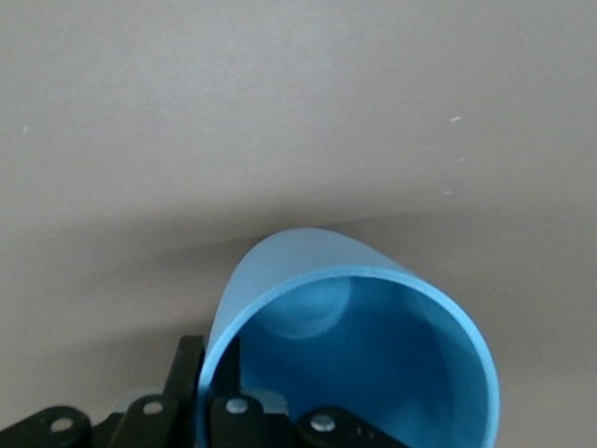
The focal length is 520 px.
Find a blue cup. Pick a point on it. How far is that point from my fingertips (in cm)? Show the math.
Where the fingertips would meet: pixel (207, 367), depth ≈ 16.4 cm
Blue cup: pixel (337, 327), depth ≈ 22.9 cm
Ahead = object depth − fingertip depth = 22.9 − 16.4 = 6.5 cm
Right of the fingertips ≈ 5.4 cm
Down from the fingertips ≈ 0.6 cm
Total distance = √(ahead² + right² + down²) = √(6.5² + 5.4² + 0.6²) = 8.5 cm
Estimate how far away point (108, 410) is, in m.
0.246
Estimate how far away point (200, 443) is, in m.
0.128
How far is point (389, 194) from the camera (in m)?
0.232
